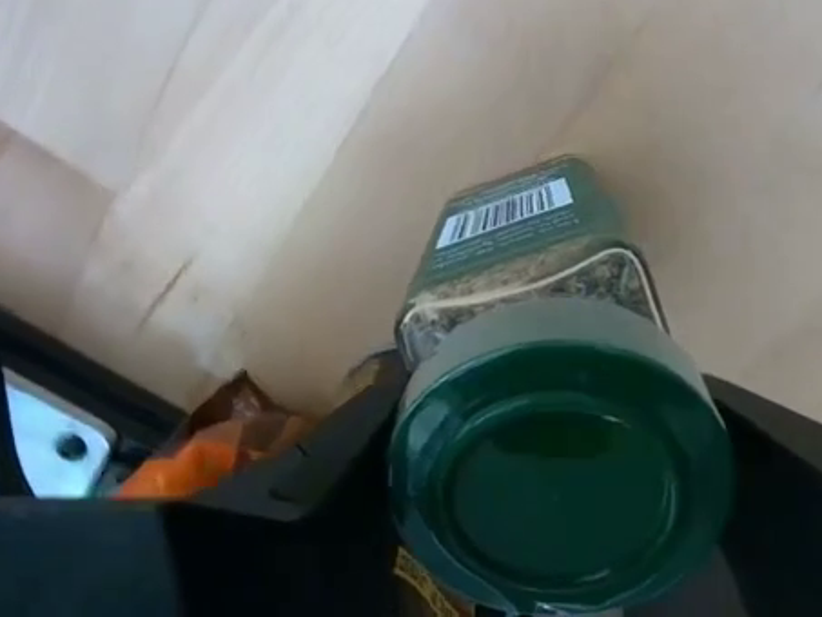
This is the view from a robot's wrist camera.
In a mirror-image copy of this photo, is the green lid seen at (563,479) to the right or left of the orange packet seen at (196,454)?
Left.
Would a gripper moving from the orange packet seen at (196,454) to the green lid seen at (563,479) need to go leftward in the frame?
No.
